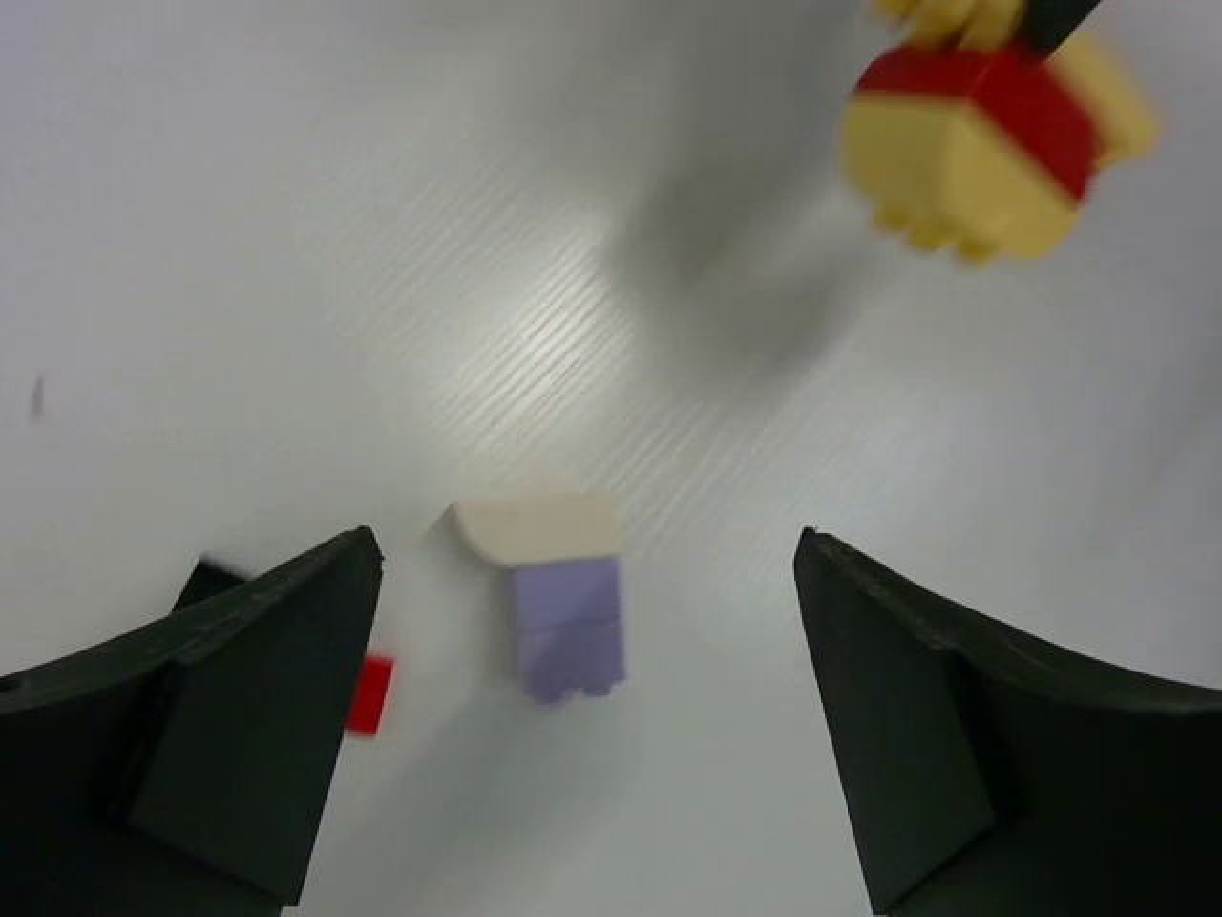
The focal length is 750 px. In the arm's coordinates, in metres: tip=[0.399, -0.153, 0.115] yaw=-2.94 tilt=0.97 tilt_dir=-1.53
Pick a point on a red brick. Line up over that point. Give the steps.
Red brick: pixel (371, 694)
Going straight down, the gripper lands at: (538, 541)
Error right in the picture ≈ -0.050 m
Error up in the picture ≈ -0.047 m
Picture right, in the arm's axes = (cos(yaw), sin(yaw)) = (cos(-2.94), sin(-2.94)) = (-0.980, -0.200)
Picture up, in the arm's axes = (-sin(yaw), cos(yaw)) = (0.200, -0.980)
Move = error right · picture right + error up · picture up = -0.050 · (-0.980, -0.200) + (-0.047) · (0.200, -0.980) = (0.040, 0.056) m
New position = tip + move = (0.399, -0.153) + (0.040, 0.056) = (0.439, -0.097) m
Distance to move = √(0.040² + 0.056²) = 0.069 m
Already lined up (within 0.02 m)? 0.069 ≥ 0.02, so no
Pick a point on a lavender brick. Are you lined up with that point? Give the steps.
Lavender brick: pixel (568, 635)
Going straight down, the gripper lands at: (538, 541)
Error right in the picture ≈ 0.009 m
Error up in the picture ≈ -0.028 m
Picture right, in the arm's axes = (cos(yaw), sin(yaw)) = (cos(-2.94), sin(-2.94)) = (-0.980, -0.200)
Picture up, in the arm's axes = (-sin(yaw), cos(yaw)) = (0.200, -0.980)
Move = error right · picture right + error up · picture up = 0.009 · (-0.980, -0.200) + (-0.028) · (0.200, -0.980) = (-0.014, 0.026) m
New position = tip + move = (0.399, -0.153) + (-0.014, 0.026) = (0.385, -0.127) m
Distance to move = √((-0.014)² + 0.026²) = 0.030 m
Lined up (within 0.02 m)? 0.030 ≥ 0.02, so no
